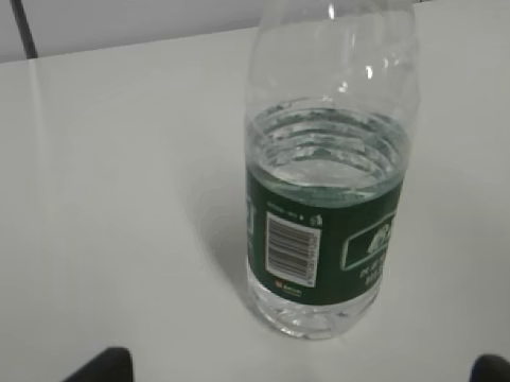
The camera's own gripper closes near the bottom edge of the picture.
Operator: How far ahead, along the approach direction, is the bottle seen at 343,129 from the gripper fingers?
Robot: 7.5 centimetres forward.
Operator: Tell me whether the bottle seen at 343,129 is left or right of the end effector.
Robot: Right, no doubt.
